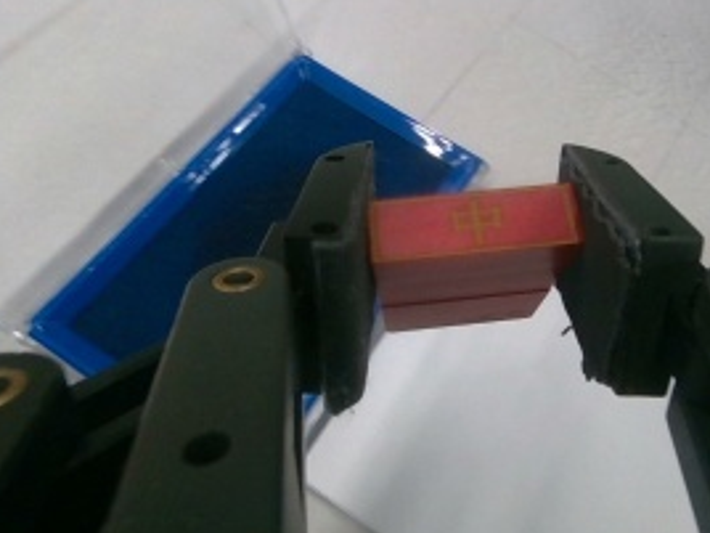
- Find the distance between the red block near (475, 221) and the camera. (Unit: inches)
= 3.9
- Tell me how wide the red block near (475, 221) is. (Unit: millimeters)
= 34
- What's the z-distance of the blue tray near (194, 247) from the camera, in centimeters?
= 18.3
